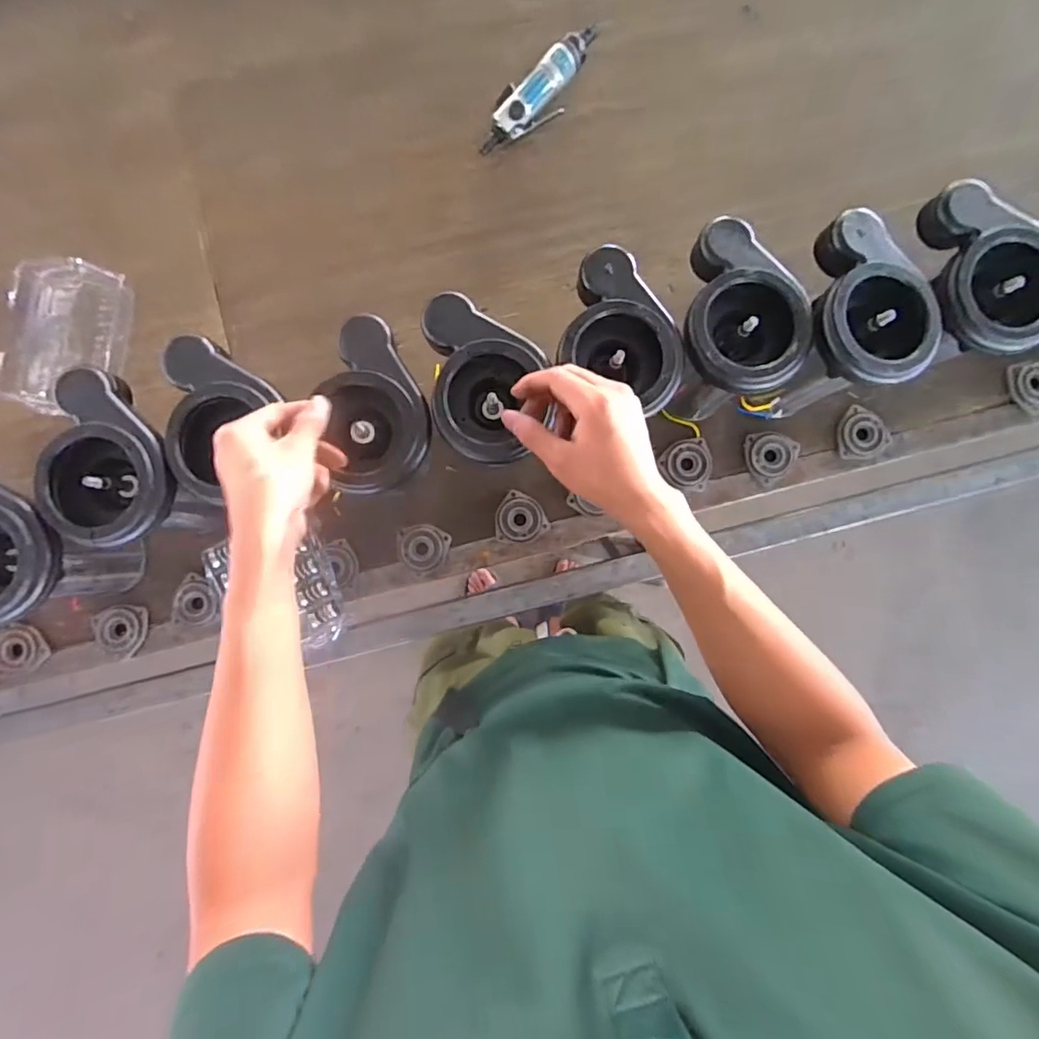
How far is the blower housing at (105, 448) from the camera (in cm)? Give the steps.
Opposite edges: (99, 370), (99, 548)
Actual span ≈ 17.4 cm
Span in pixels = 548 - 370 = 178 px
Focal length ≈ 530 px
Depth = focal length × actual span / span in pixels = 530 × 17.4 / 178 = 51.8 cm
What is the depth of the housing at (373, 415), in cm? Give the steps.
Opposite edges: (356, 316), (390, 489)
Actual span ≈ 17.0 cm
Span in pixels = √((390 - 356)² + (489 - 316)²) = 176 px
Depth = focal length × actual span / span in pixels = 530 × 17.0 / 176 = 51.2 cm
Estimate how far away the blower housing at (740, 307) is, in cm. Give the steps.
Opposite edges: (741, 219), (741, 396)
Actual span ≈ 17.6 cm
Span in pixels = 396 - 219 = 177 px
Depth = focal length × actual span / span in pixels = 530 × 17.6 / 177 = 52.7 cm
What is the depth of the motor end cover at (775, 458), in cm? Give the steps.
Opposite edges: (743, 453), (800, 453)
Actual span ≈ 7.2 cm
Span in pixels = 800 - 743 = 57 px
Depth = focal length × actual span / span in pixels = 530 × 7.2 / 57 = 66.9 cm
